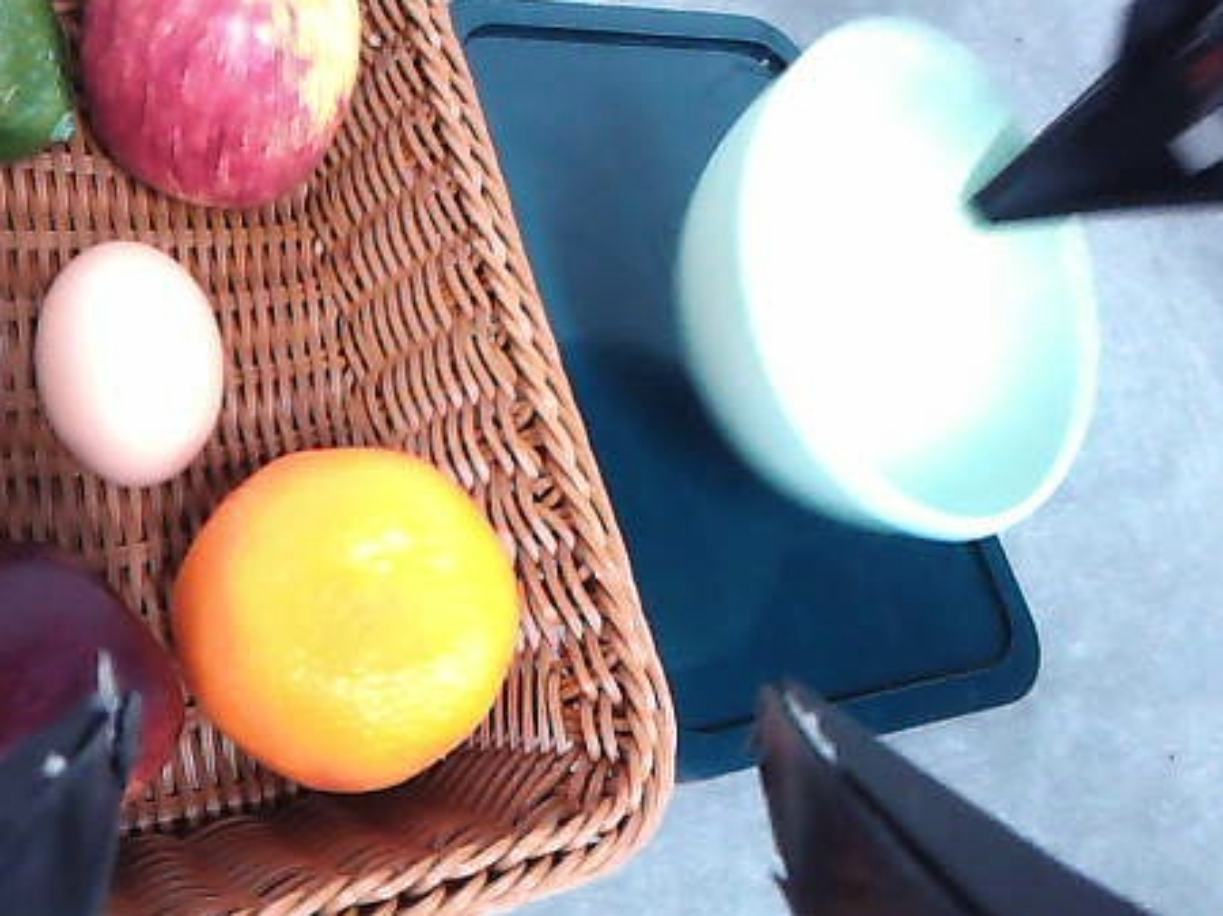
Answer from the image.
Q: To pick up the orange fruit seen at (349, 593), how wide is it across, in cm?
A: 7.4 cm
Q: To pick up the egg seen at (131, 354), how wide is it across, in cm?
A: 4.2 cm
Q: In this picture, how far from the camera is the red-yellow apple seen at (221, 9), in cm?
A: 29.5 cm
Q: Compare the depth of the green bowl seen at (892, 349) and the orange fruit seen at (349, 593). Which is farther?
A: the green bowl
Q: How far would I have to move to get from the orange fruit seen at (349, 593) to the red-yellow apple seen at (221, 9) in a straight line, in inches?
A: 5.6 in
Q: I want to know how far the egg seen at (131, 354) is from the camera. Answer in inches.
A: 11.2 in
